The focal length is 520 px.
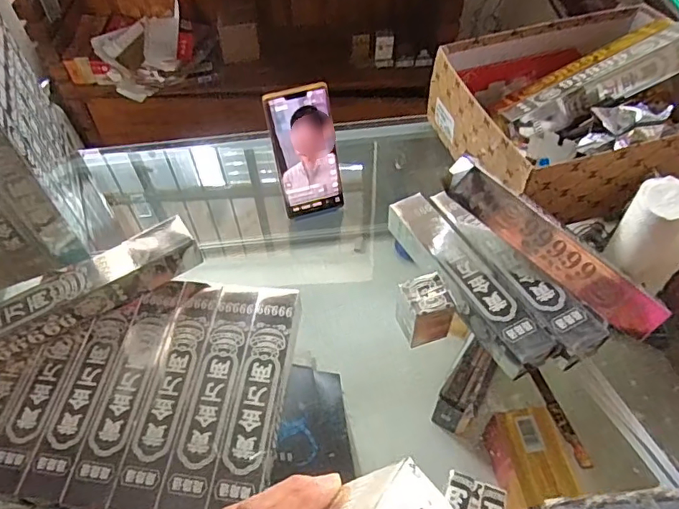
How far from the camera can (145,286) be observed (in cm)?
53.4

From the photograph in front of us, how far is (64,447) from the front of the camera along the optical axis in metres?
0.447

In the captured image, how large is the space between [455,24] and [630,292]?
114.6 centimetres

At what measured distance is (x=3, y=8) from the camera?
51.22 inches

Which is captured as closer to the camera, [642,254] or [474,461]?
[642,254]

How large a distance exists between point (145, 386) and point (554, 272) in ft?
1.352

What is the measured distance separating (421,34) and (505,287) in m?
1.198

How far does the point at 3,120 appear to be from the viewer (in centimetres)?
48.0

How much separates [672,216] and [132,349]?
519 mm

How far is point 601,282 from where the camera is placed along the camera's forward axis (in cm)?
51.8

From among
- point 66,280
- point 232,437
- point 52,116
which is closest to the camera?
point 232,437

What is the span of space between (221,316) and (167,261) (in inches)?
3.27

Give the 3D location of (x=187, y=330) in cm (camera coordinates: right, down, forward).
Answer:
(-15.3, 7.7, 51.4)

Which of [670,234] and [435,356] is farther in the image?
[435,356]

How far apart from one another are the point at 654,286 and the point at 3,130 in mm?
667

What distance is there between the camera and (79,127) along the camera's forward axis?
1627 millimetres

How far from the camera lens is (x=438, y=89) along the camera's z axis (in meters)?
0.687

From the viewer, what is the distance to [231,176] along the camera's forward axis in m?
2.496

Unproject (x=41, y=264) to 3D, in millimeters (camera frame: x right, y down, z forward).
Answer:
(-349, 12, 590)

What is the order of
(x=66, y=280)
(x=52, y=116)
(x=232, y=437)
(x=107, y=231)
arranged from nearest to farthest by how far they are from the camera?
1. (x=232, y=437)
2. (x=66, y=280)
3. (x=52, y=116)
4. (x=107, y=231)

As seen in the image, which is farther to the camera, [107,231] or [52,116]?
[107,231]

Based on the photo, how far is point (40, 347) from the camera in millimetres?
505

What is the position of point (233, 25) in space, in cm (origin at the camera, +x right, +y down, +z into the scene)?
(-32.0, -68.8, 154.8)
